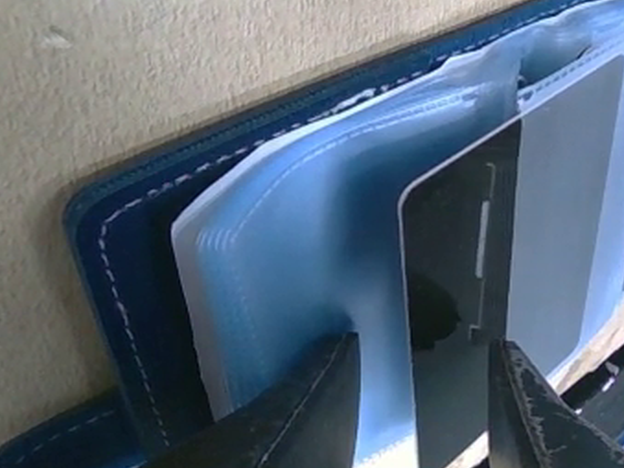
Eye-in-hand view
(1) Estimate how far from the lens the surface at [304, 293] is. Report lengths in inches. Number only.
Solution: 4.9
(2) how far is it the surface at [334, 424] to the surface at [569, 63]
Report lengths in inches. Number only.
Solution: 2.9
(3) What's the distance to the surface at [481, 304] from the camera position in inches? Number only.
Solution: 6.1
